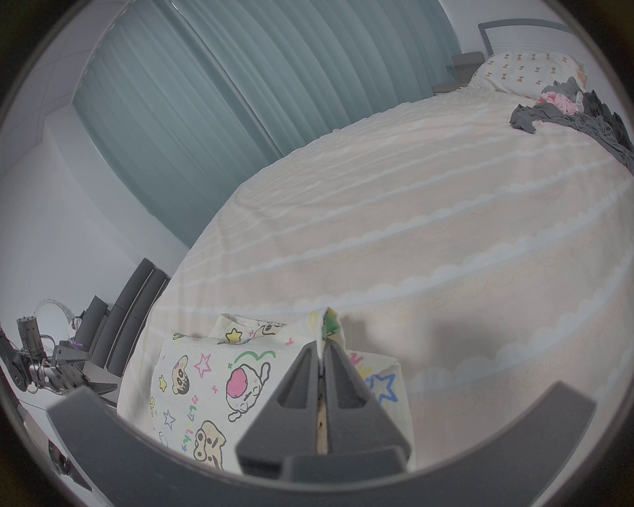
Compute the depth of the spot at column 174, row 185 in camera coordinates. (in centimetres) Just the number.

131.3

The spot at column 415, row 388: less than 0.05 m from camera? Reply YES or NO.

NO

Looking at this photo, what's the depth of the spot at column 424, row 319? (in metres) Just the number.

0.111

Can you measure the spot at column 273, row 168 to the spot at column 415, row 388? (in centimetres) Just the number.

104.7

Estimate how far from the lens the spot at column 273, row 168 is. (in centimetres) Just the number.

90.1

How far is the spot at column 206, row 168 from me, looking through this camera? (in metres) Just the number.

1.248

